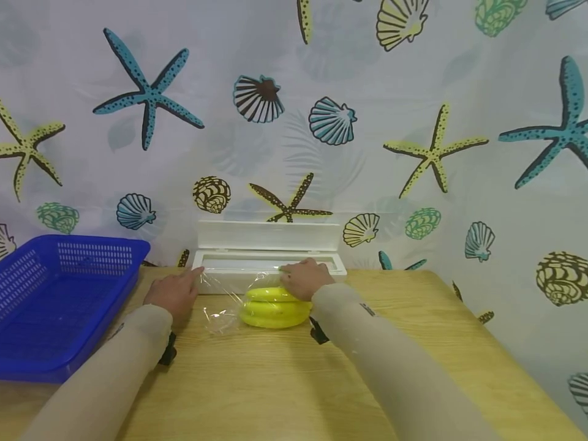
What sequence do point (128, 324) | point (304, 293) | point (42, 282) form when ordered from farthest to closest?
point (42, 282), point (304, 293), point (128, 324)

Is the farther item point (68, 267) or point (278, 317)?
point (68, 267)

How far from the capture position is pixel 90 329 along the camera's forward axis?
1.436 feet

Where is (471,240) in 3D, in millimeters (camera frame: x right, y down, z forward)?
(379, 48, 703)

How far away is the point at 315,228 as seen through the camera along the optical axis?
0.734 meters

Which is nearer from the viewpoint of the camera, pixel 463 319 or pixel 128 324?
pixel 128 324

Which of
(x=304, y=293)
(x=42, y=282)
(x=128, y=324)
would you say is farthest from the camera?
(x=42, y=282)

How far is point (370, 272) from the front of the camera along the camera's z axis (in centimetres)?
83.4

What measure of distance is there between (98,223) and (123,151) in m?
0.202

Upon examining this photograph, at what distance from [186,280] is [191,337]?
0.123m

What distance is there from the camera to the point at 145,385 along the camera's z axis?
1.560 feet

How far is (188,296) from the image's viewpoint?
551 millimetres

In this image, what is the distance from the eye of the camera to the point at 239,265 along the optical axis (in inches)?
27.86

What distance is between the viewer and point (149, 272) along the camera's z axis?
69.5 cm

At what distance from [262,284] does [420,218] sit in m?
0.421

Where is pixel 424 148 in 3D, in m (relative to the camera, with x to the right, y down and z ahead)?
(0.268, -0.165, 0.666)

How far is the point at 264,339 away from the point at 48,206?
1.802 ft

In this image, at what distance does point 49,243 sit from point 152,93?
435mm

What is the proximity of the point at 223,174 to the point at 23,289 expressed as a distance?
0.490m

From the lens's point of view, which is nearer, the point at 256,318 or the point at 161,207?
the point at 256,318

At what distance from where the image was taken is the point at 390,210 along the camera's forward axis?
2.455 ft

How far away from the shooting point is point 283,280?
1.902ft

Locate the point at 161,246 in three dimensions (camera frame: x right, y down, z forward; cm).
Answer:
(-31.9, 7.0, 71.4)
